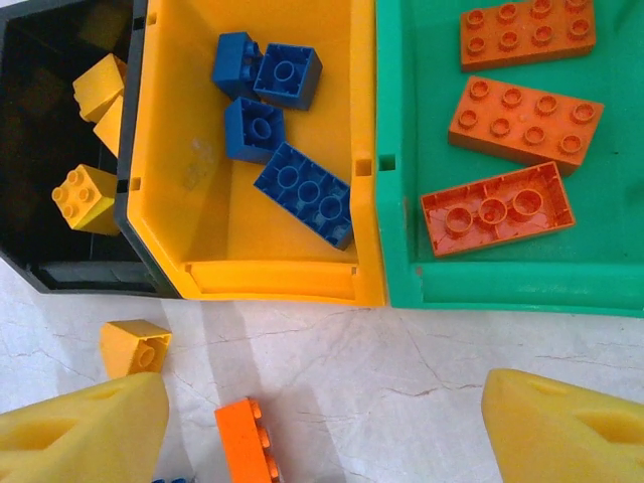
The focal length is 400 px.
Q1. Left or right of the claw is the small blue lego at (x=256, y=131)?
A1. left

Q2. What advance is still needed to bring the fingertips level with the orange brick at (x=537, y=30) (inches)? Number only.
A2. 6.4

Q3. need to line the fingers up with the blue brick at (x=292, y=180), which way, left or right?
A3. left

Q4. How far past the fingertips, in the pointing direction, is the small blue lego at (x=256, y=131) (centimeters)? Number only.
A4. 17.2

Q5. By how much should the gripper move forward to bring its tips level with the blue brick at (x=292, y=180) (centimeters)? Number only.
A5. 15.7

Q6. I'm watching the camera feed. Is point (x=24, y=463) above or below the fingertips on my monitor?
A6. below

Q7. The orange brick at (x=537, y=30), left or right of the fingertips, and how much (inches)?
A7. right: 4.4

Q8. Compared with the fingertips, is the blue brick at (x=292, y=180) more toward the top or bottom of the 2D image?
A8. top

